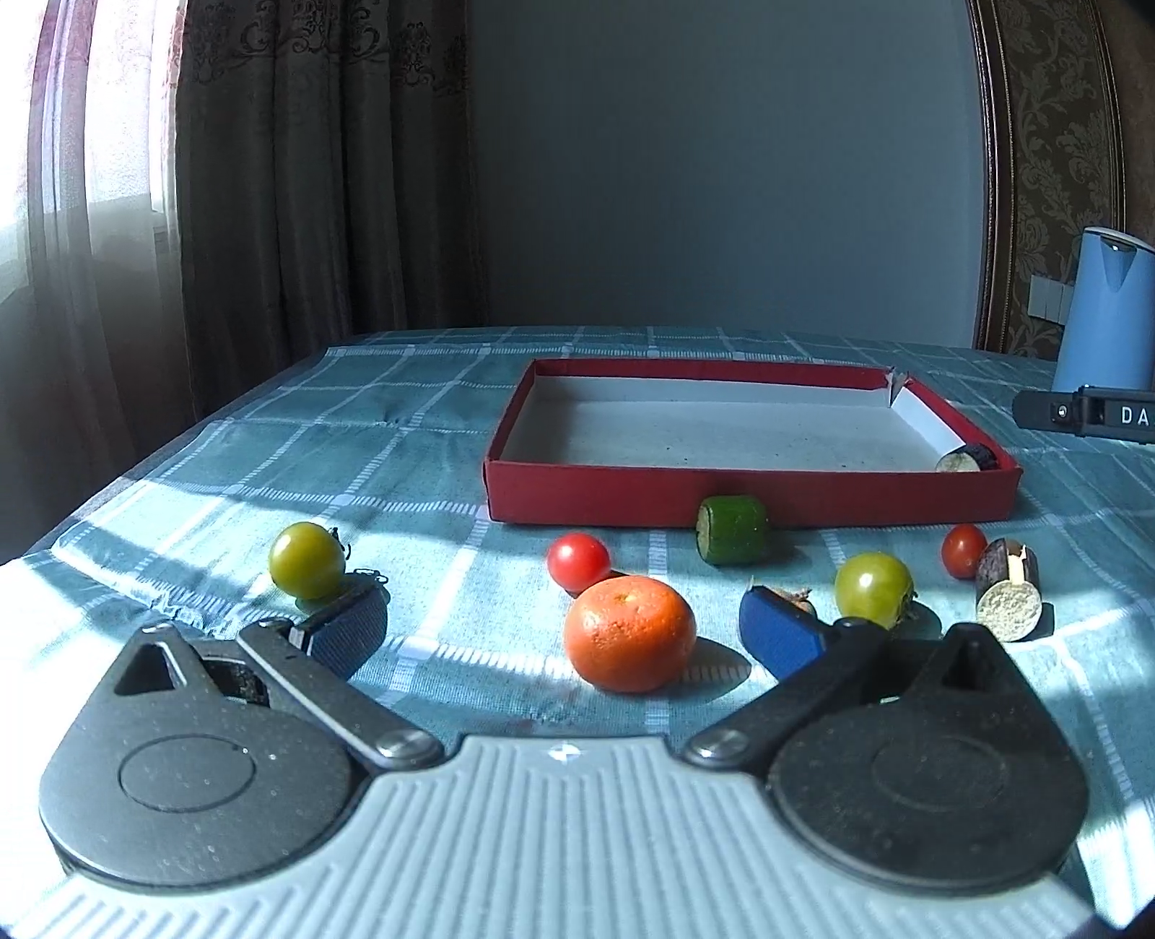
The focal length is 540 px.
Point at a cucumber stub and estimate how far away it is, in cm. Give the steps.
Position in the image: (733, 529)
Edge pixels: (732, 495), (732, 565)
Size in the image = 565 - 495 = 70 px
Real size ~ 3.2 cm
Depth = focal length * real size / size in the image = 540 * 3.2 / 70 = 24.7 cm
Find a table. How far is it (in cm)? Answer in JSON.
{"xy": [217, 463], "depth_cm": 35.3}
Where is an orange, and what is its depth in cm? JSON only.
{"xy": [630, 634], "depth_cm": 16.5}
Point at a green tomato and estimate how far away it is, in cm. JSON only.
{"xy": [307, 560], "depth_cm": 21.1}
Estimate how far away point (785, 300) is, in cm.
114.6
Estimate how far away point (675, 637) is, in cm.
16.8
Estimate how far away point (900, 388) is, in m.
0.405
